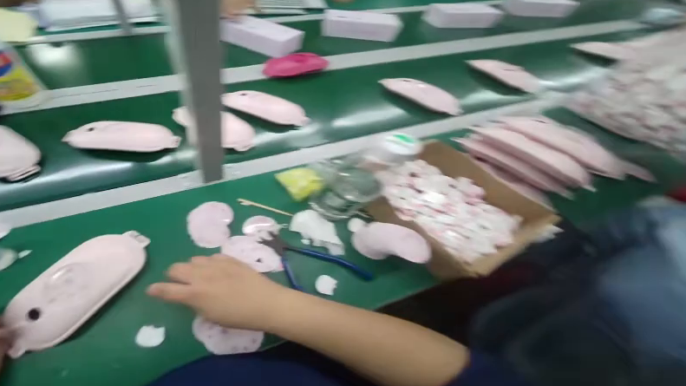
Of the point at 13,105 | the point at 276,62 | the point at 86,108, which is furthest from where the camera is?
the point at 276,62

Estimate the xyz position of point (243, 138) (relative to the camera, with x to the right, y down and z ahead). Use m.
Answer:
(-0.183, -0.137, 0.489)

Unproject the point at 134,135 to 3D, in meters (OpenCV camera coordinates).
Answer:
(-0.363, -0.138, 0.394)

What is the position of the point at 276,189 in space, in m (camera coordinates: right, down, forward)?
(-0.109, -0.008, 0.452)

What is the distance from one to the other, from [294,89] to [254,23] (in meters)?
0.302

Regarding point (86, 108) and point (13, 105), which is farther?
point (86, 108)

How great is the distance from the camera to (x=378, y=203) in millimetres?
453

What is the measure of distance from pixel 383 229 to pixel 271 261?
17.7 cm

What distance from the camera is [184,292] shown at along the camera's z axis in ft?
0.822

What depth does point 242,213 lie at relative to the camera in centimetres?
40.5

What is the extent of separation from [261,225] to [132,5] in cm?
70.3

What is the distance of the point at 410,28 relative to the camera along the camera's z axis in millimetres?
1304

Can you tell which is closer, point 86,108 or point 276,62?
point 86,108

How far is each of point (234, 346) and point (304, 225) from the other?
21.7 centimetres

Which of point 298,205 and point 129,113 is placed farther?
point 129,113

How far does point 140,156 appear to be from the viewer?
0.408 metres

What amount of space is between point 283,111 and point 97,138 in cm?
37.6

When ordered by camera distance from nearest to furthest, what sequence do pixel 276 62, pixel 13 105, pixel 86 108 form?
pixel 13 105
pixel 86 108
pixel 276 62

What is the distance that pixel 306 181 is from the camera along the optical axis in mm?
460

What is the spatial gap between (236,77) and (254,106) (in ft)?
0.533

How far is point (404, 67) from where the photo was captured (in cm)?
98.8

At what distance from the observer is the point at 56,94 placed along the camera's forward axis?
1.271ft

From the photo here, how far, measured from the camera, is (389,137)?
27.2 centimetres
